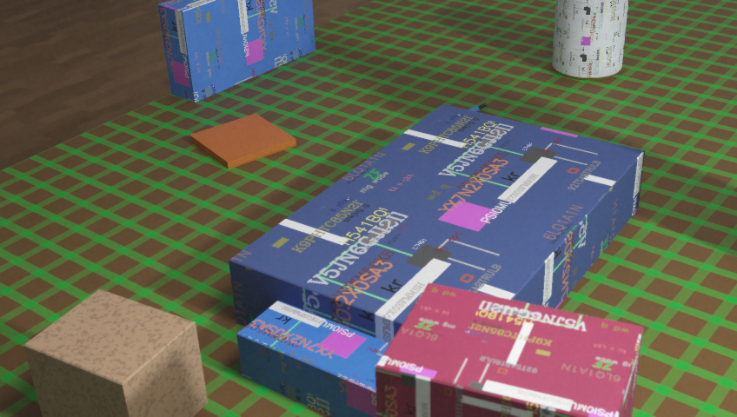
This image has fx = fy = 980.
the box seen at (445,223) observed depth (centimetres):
69.3
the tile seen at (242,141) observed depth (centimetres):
92.6
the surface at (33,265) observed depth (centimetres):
76.7
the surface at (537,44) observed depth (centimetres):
113.0
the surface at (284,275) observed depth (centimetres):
64.4
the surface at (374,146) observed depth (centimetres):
92.2
